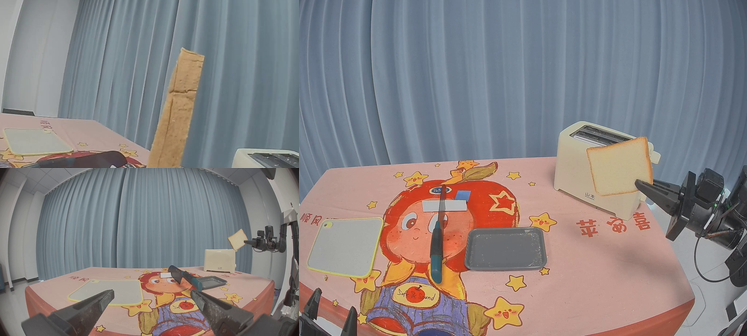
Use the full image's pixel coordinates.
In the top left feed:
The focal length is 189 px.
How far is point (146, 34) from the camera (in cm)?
168.7
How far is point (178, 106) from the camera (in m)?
0.086
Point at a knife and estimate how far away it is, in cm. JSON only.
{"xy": [70, 163], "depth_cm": 36.0}
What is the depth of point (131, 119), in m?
1.623
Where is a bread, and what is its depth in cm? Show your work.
Position in the image: (178, 114)
Edges: (158, 121), (189, 128)
Size in the image = √((189 - 158)² + (128 - 121)²) = 32 px
True size ≈ 1.4 cm
Depth = focal length × true size / size in the image = 189 × 1.4 / 32 = 8.3 cm
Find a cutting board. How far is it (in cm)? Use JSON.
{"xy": [36, 140], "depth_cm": 55.1}
